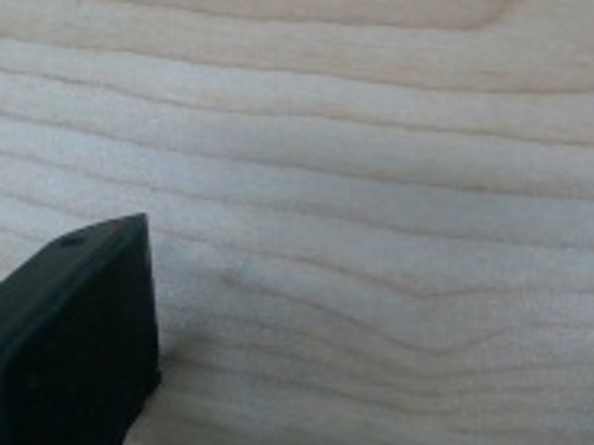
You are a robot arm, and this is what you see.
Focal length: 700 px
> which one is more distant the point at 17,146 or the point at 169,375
The point at 17,146
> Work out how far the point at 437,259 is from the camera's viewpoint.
4.2 inches
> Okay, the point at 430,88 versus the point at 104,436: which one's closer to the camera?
The point at 104,436
